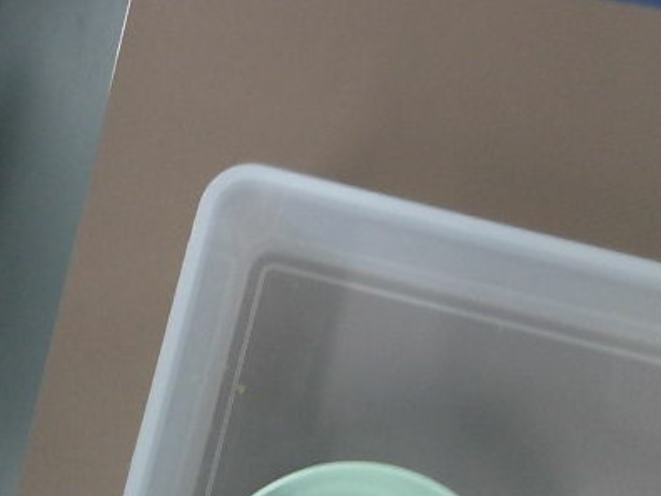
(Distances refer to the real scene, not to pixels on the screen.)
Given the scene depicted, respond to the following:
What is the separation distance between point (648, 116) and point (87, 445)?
0.977 ft

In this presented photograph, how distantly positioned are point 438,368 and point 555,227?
84 millimetres

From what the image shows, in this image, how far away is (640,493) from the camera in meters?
0.34

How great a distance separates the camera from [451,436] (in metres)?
0.34

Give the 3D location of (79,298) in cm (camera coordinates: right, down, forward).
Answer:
(-11.5, 2.3, 35.0)

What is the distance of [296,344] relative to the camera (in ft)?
1.14

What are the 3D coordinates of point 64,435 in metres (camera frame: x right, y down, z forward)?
(-0.118, 0.083, 0.340)

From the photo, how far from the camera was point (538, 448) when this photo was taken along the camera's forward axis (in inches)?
13.51

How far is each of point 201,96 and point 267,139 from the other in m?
0.04

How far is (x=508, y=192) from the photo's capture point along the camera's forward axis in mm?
365

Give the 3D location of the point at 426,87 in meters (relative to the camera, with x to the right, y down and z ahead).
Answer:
(0.046, -0.077, 0.374)

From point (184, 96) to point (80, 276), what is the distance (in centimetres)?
9.9

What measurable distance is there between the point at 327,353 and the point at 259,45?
0.15 meters

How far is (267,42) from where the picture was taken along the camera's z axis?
37.6 centimetres

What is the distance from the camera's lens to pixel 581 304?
0.34m

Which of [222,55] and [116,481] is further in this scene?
[222,55]

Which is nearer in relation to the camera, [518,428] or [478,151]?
[518,428]

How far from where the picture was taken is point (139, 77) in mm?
371

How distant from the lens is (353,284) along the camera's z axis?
0.35 m

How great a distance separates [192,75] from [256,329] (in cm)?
12.7
